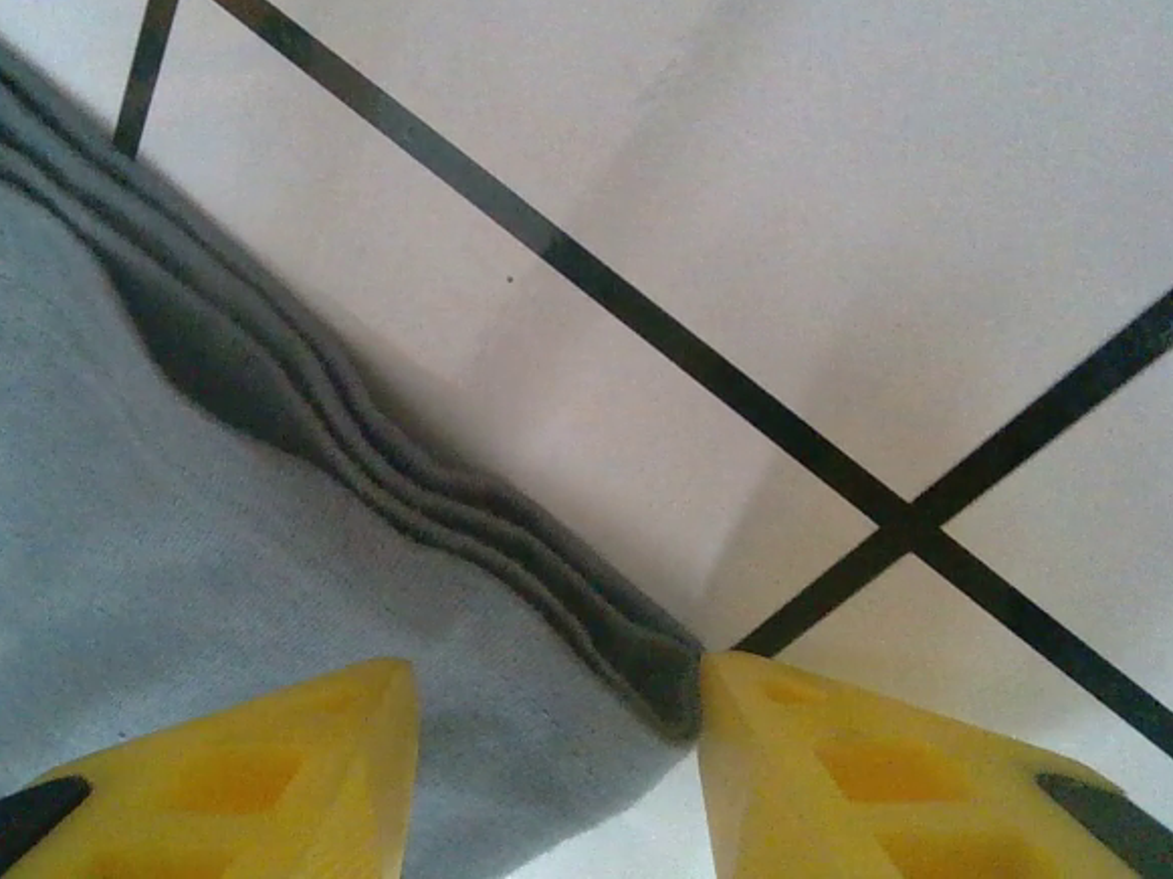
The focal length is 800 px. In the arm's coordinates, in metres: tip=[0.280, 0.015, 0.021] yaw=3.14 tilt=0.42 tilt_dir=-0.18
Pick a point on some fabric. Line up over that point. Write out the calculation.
Fabric: pixel (164, 516)
Where the gripper would land: (566, 679)
Error right in the picture: about -0.060 m
Error up in the picture: about 0.011 m
Picture right, in the arm's axes = (cos(yaw), sin(yaw)) = (cos(3.14), sin(3.14)) = (-1.000, 0.002)
Picture up, in the arm's axes = (-sin(yaw), cos(yaw)) = (-0.002, -1.000)
Move = error right * picture right + error up * picture up = -0.060 * (-1.000, 0.002) + 0.011 * (-0.002, -1.000) = (0.060, -0.011) m
Target = tip + move = (0.280, 0.015) + (0.060, -0.011) = (0.340, 0.004) m
Length of the move = sqrt(0.060^2 + (-0.011)^2) = 0.061 m
Lined up already (within 0.02 m)? 0.061 >= 0.02, so no
